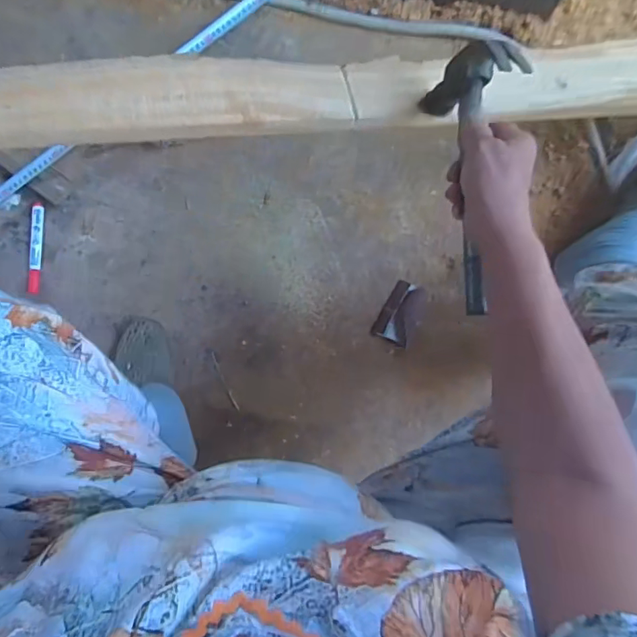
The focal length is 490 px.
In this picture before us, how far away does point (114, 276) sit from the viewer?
74.5 centimetres

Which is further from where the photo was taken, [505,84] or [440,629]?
[505,84]

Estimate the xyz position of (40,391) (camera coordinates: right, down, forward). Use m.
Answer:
(-0.213, 0.056, 0.348)

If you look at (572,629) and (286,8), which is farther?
(286,8)

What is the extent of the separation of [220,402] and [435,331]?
1.097 feet

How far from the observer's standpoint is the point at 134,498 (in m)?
0.39

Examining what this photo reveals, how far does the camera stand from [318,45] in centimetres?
85.0

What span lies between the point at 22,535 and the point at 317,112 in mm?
445

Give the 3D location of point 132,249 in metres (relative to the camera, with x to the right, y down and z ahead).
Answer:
(-0.302, -0.108, 0.757)

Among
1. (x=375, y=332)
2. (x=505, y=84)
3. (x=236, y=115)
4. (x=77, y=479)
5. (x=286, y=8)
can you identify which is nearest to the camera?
(x=77, y=479)

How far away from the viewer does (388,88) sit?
519 millimetres

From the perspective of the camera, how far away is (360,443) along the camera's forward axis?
28.12 inches

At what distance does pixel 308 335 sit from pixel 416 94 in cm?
35.5

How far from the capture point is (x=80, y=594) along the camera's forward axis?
0.718ft

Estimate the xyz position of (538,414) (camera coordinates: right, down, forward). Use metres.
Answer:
(0.142, 0.065, 0.344)

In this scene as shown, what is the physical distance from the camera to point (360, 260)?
0.77 m

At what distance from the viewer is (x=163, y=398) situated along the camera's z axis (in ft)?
2.07

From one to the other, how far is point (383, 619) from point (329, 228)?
24.34 inches

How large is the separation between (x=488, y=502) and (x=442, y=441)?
71mm

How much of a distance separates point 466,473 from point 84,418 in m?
0.32

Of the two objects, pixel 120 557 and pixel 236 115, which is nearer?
pixel 120 557

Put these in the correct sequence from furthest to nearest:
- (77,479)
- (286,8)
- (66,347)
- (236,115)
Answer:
(286,8) → (236,115) → (66,347) → (77,479)

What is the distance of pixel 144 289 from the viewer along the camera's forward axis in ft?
2.44
